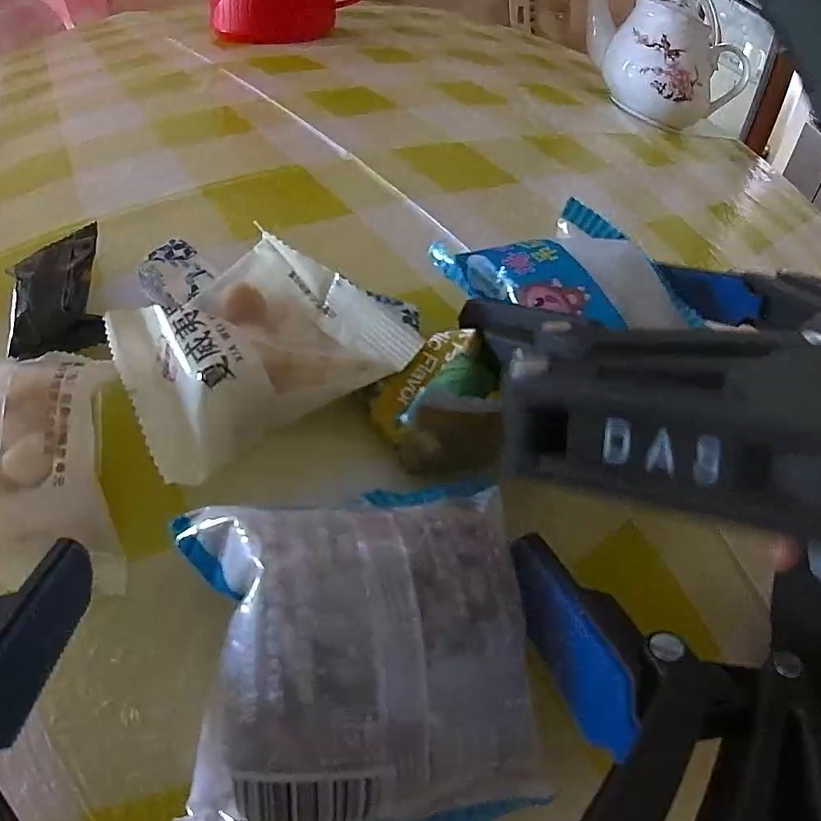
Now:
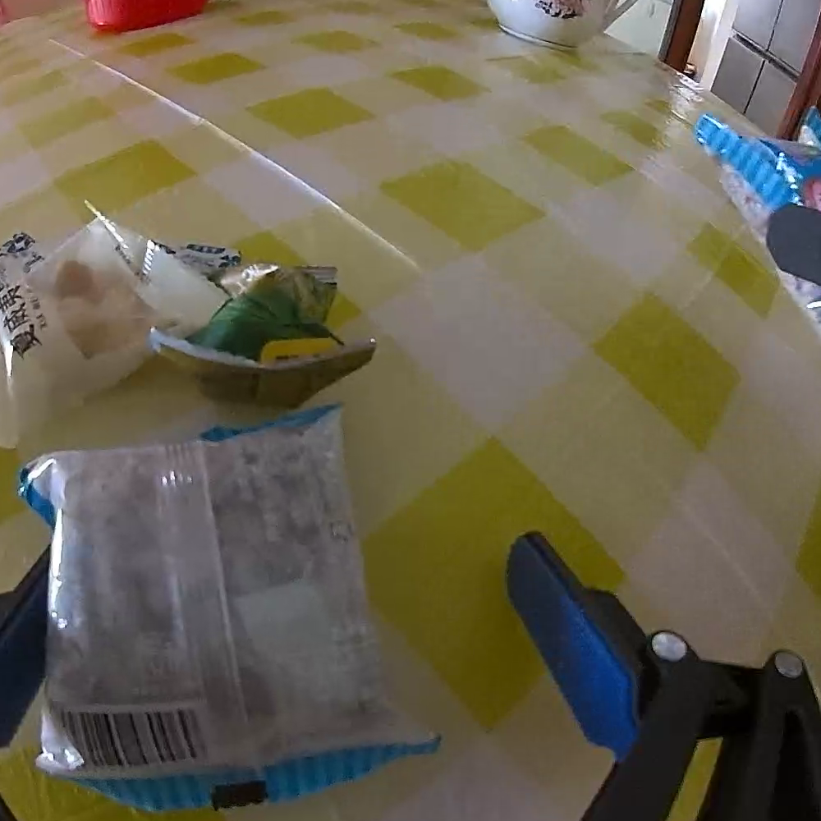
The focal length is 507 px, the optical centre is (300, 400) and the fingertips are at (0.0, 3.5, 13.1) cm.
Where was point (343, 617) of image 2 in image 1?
[514, 690]
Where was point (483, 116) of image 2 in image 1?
[609, 194]
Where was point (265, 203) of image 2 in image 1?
[424, 255]
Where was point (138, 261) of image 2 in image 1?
[320, 293]
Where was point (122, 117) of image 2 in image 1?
[263, 135]
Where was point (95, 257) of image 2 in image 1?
[267, 282]
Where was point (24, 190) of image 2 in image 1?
[166, 192]
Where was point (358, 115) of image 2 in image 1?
[500, 176]
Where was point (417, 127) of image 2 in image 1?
[554, 197]
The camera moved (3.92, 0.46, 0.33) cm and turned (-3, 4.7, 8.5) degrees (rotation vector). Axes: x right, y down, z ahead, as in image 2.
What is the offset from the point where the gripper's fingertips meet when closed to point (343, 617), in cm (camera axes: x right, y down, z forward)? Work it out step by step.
In image 1: (514, 690)
Lens distortion: too large to triangulate
Estimated depth ≈ 8.2 cm
Right of the camera ≈ 0.8 cm
Down from the camera ≈ 3.8 cm
From the fingertips = (right, down, depth) − fingertips = (0.8, 3.8, 8.2) − (0.0, 3.5, 13.1) = (0.8, 0.3, -4.9) cm
Between the fingers? maybe
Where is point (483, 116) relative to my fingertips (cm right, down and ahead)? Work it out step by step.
In image 1: (609, 194)
Lens distortion: too large to triangulate
Estimated depth ≈ 25.1 cm
Right of the camera ≈ 10.8 cm
Down from the camera ≈ -16.7 cm
From the fingertips = (right, down, depth) − fingertips = (10.8, -16.7, 25.1) − (0.0, 3.5, 13.1) = (10.8, -20.2, 12.0) cm
Between the fingers? no
